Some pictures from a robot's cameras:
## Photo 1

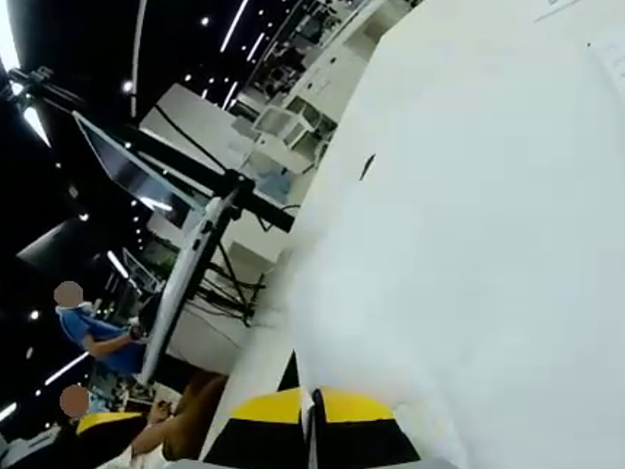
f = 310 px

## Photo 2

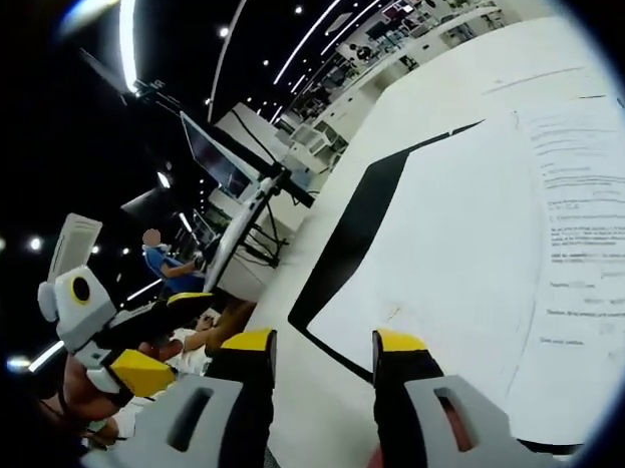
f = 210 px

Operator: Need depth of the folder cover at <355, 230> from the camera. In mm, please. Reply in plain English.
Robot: The camera sees the folder cover at <355, 230> at a depth of 297 millimeters.
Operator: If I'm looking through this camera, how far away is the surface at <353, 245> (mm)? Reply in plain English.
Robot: As far as I can tell, the surface at <353, 245> is 279 millimeters from the camera.
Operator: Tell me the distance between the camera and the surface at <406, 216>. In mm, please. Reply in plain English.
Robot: The distance between the lens and the surface at <406, 216> is 221 millimeters.
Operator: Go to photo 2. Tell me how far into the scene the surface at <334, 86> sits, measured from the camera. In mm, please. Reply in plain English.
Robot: The surface at <334, 86> lies at roughly 4144 millimeters from the camera.
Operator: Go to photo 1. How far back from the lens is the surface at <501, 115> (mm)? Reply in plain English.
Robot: The range from the camera to the surface at <501, 115> is 192 millimeters.
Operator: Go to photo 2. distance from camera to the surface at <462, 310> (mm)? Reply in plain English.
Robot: The estimated depth of the surface at <462, 310> from the camera is 109 millimeters.
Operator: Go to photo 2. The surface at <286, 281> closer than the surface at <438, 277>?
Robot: no
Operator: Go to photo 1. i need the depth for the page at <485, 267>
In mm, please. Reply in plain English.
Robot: The page at <485, 267> appears at a camera distance of 148 millimeters.
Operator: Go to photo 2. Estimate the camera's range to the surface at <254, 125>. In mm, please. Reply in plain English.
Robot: The picture puts the surface at <254, 125> at a depth of 4059 millimeters.
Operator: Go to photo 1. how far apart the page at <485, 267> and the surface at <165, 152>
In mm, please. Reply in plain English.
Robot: Going straight from the page at <485, 267> to the surface at <165, 152> covers 516 millimeters.
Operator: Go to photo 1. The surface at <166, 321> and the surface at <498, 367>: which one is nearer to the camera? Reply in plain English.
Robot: In the depth comparison of the surface at <166, 321> and the surface at <498, 367>, the closer one is the surface at <498, 367>.
